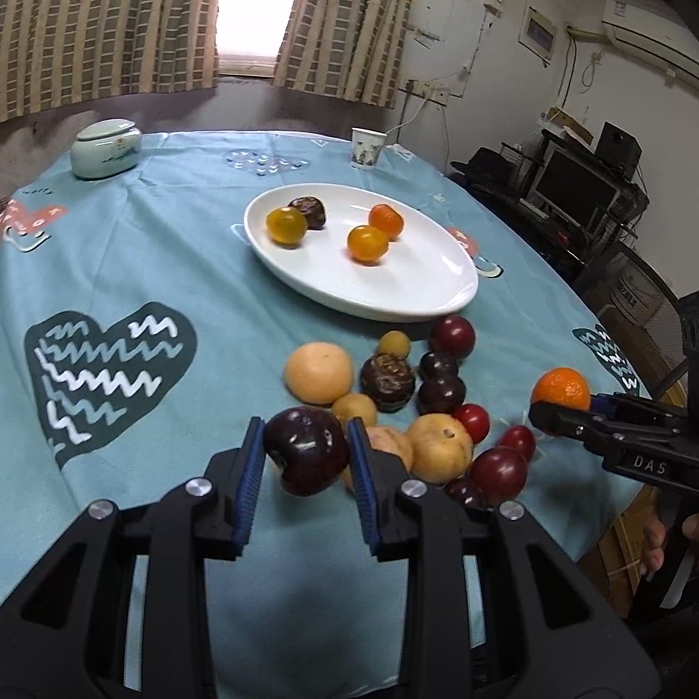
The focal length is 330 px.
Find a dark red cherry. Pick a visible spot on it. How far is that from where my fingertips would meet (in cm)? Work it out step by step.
Where the fingertips would meet: pixel (303, 427), depth ≈ 13.1 cm
Dark red cherry: pixel (305, 457), depth ≈ 10.4 cm
Ahead = object depth - fingertip depth = 10.4 - 13.1 = -2.7 cm
Right of the fingertips ≈ 0.1 cm
Down from the fingertips ≈ 0.3 cm
Distance = √(ahead² + right² + down²) = √((-2.7)² + 0.1² + 0.3²) = 2.7 cm
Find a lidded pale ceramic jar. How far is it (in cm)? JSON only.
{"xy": [106, 148], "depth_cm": 39.4}
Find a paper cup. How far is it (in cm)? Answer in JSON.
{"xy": [367, 148], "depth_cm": 57.4}
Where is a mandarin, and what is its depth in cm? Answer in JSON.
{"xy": [561, 390], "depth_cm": 16.3}
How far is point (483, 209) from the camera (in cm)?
53.6
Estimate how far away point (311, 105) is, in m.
1.025
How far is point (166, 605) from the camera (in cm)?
4.1
